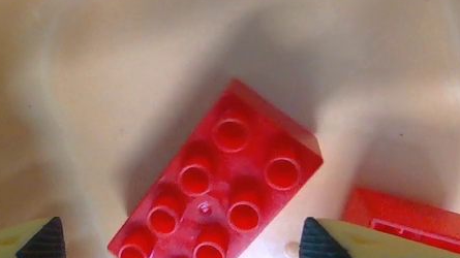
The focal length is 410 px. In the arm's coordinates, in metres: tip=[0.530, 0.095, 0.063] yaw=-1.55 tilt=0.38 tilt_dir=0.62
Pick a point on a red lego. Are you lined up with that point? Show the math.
Red lego: pixel (216, 193)
Going straight down, the gripper lands at: (199, 200)
Offset right in the image ≈ 0.005 m
Offset up in the image ≈ 0.002 m
Image right, in the arm's axes = (cos(yaw), sin(yaw)) = (cos(-1.55), sin(-1.55)) = (0.021, -1.000)
Image up, in the arm's axes = (-sin(yaw), cos(yaw)) = (1.000, 0.021)
Move = offset right × image right + offset up × image up = 0.005 × (0.021, -1.000) + 0.002 × (1.000, 0.021) = (0.002, -0.005) m
Goal = tip + move = (0.530, 0.095) + (0.002, -0.005) = (0.532, 0.090) m
Length of the move = √(0.002² + (-0.005)²) = 0.005 m
Lined up (within 0.02 m)? 0.005 < 0.02, so yes
